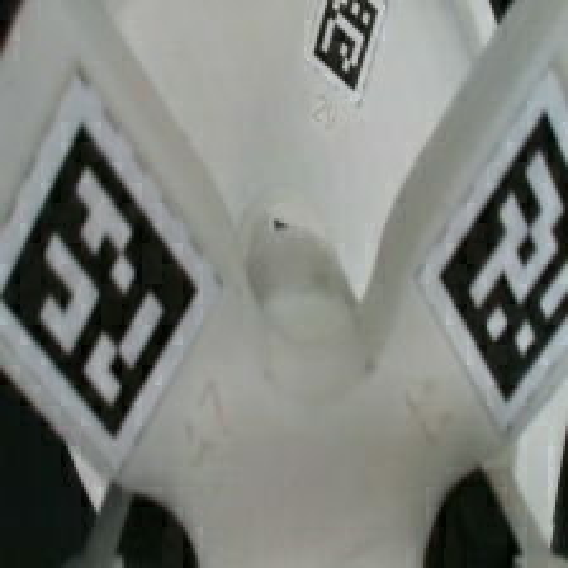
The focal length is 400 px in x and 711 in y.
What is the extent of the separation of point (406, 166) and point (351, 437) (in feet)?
0.426

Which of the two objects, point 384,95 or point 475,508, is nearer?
point 475,508

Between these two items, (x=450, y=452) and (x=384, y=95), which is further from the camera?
(x=384, y=95)

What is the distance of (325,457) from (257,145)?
0.398 feet

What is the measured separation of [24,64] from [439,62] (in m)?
0.160

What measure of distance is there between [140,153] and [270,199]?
12.3 cm

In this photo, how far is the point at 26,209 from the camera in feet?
0.160

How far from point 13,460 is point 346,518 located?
0.190 metres

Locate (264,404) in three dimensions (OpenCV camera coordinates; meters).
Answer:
(-0.003, 0.010, 0.059)

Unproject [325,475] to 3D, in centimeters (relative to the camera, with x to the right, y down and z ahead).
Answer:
(0.6, 1.7, 6.3)

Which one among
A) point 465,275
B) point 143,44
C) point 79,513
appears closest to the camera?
point 465,275

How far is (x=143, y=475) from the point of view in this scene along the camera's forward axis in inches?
2.34

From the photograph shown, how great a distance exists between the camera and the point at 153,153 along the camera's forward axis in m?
0.049

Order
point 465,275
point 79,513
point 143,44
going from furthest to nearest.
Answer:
point 79,513 → point 143,44 → point 465,275

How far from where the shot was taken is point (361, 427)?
61 mm

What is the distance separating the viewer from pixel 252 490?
0.204ft

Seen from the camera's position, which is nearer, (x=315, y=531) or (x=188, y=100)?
(x=315, y=531)

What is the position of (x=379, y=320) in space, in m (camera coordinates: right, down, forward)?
(0.014, 0.004, 0.062)

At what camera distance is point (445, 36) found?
0.167 m

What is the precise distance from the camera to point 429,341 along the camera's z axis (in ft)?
0.189

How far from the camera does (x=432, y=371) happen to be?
0.059m

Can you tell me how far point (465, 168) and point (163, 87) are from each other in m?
0.141

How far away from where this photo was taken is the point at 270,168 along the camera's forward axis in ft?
0.569
